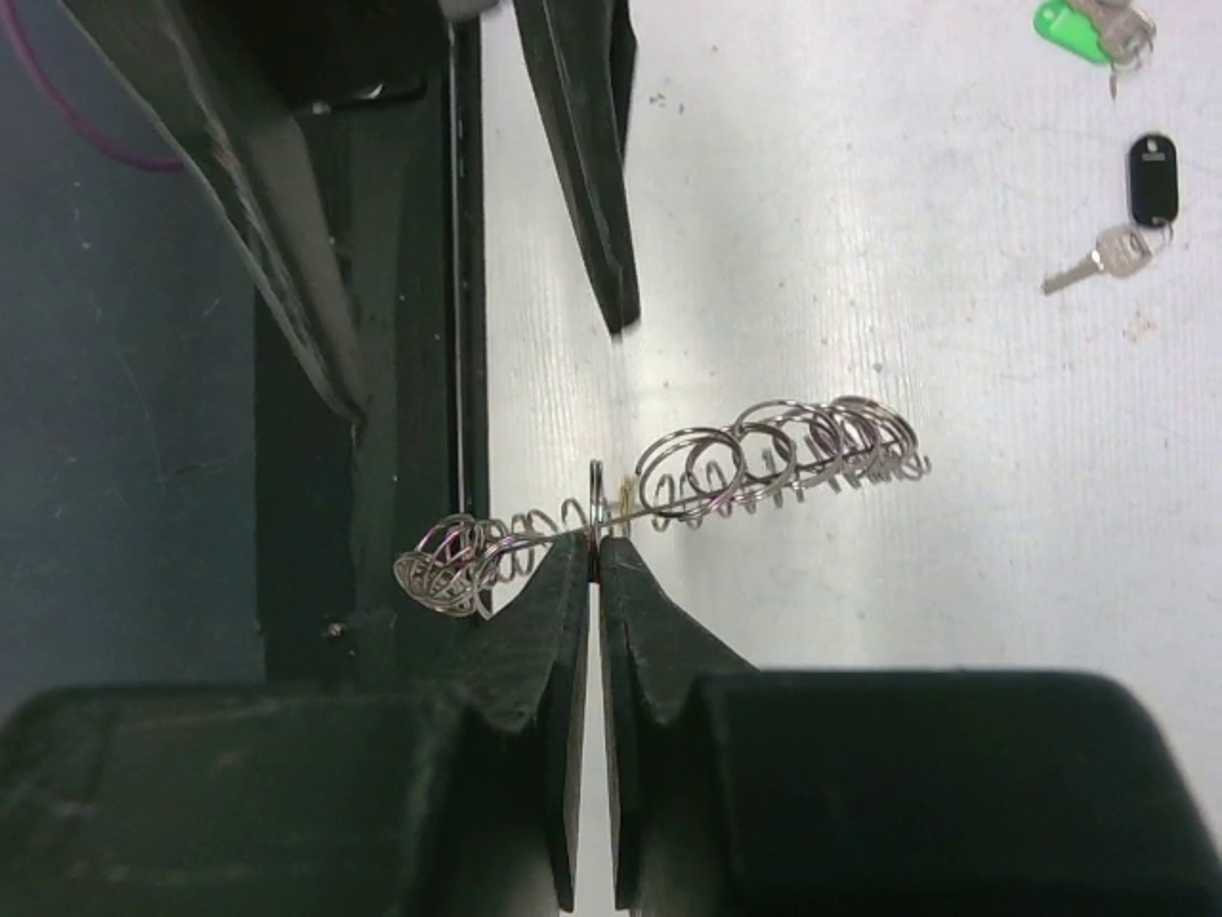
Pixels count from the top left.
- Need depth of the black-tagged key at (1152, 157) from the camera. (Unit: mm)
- Looks like 375 mm.
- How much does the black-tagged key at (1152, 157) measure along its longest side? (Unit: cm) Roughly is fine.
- I'd guess 5 cm.
